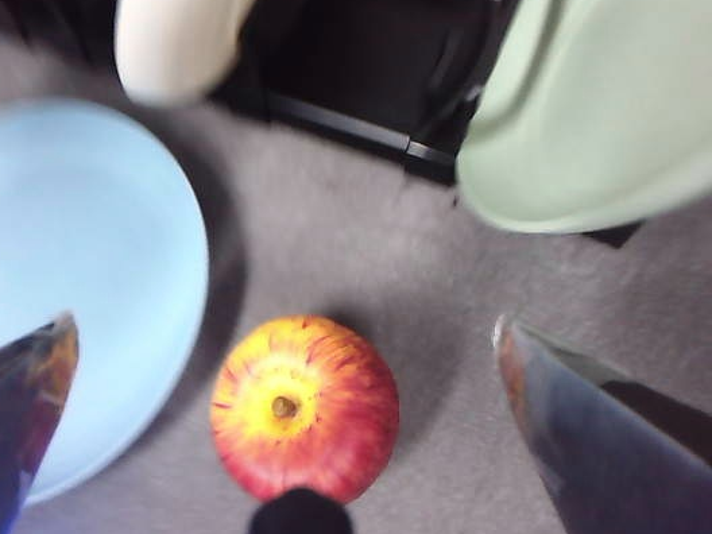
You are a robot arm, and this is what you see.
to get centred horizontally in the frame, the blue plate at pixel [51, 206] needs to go right.
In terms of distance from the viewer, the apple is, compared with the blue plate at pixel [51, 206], closer.
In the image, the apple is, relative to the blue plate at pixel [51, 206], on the right.
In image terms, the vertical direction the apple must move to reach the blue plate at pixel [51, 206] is up.
